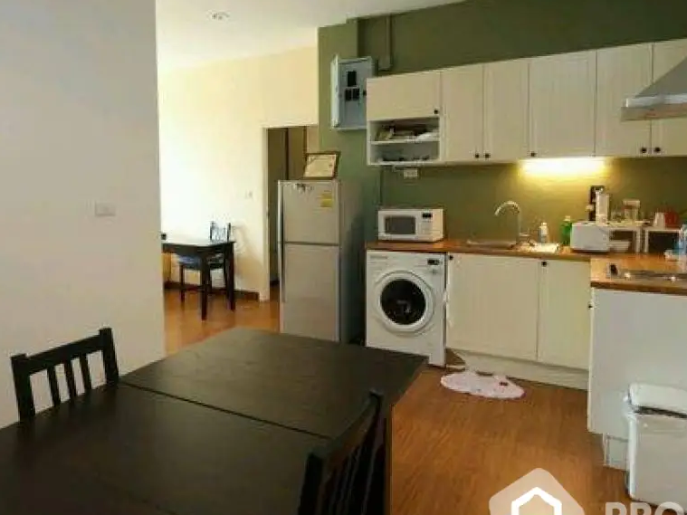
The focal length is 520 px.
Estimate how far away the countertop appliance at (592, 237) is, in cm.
339.1
